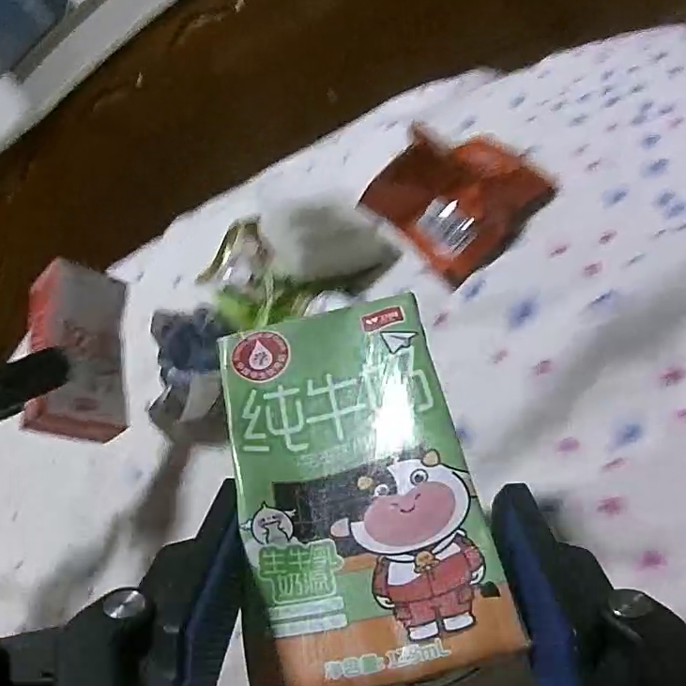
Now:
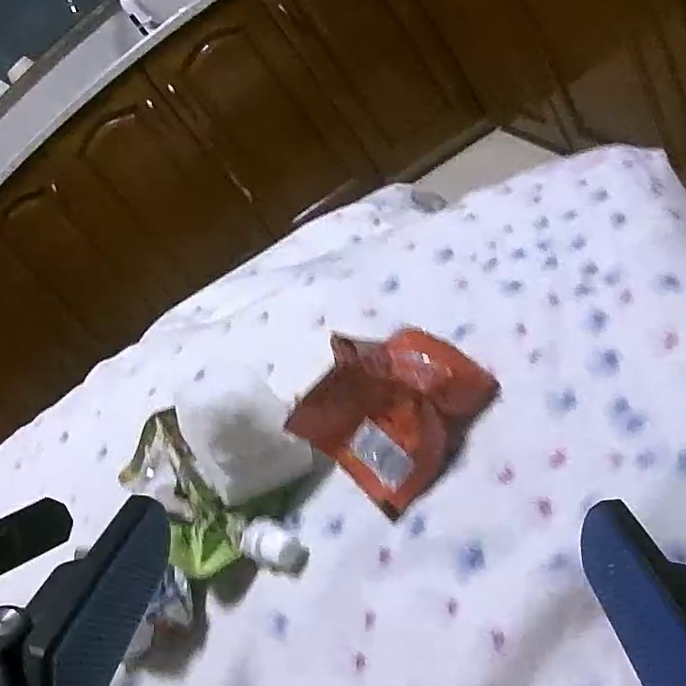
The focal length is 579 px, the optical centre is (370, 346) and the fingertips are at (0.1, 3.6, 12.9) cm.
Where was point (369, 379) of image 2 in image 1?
[439, 165]
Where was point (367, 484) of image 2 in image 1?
[431, 254]
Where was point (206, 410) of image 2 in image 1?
[288, 205]
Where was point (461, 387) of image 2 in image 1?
[524, 184]
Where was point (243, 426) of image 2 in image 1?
[321, 212]
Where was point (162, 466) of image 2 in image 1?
[240, 263]
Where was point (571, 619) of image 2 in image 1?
[609, 360]
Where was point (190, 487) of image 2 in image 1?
[263, 275]
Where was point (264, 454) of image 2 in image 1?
[337, 234]
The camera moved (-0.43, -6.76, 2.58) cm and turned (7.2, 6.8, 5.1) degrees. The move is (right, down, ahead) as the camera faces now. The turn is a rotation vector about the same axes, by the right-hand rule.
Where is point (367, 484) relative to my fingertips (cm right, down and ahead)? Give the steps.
In image 1: (431, 254)
Lens distortion: small
Corrected for the turn = (431, 254) rotated by (-7.2, -6.8, -5.1) degrees = (357, 326)
Shift in y = 326 − 484 = -158 px
Pixels from centre = 326 − 346 = -20 px
Depth = (focal length × move down − pixels from centre × move ahead) / shift = (579 × (-6.76) − (-20) × 2.58) / (-158) = (-3914.04 − (-51.6)) / (-158) = -3862.44 / (-158) = 24.4 cm
Right of the camera = (x − centre x) × depth / focal length = (367 − 370) × 24.4 / 579 = -0.1 cm
Down from the camera = (y − centre y) × depth / focal length = (484 − 346) × 24.4 / 579 = 5.8 cm
From the fingertips = (right, down, depth) − fingertips = (-0.1, 5.8, 24.4) − (0.1, 3.6, 12.9) = (-0.2, 2.2, 11.5) cm
Between the fingers? no
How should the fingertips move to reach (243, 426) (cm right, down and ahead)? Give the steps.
In image 1: (321, 212)
Lens distortion: small
Corrected for the turn = (321, 212) rotated by (-7.2, -6.8, -5.1) degrees = (244, 293)
Shift in y = 293 − 426 = -133 px
Pixels from centre = 293 − 346 = -53 px
Depth = (focal length × move down − pixels from centre × move ahead) / shift = (579 × (-6.76) − (-53) × 2.58) / (-133) = (-3914.04 − (-136.74)) / (-133) = -3777.3 / (-133) = 28.4 cm
Right of the camera = (x − centre x) × depth / focal length = (243 − 370) × 28.4 / 579 = -6.2 cm
Down from the camera = (y − centre y) × depth / focal length = (426 − 346) × 28.4 / 579 = 3.9 cm
From the fingertips = (right, down, depth) − fingertips = (-6.2, 3.9, 28.4) − (0.1, 3.6, 12.9) = (-6.3, 0.3, 15.5) cm
Between the fingers? no
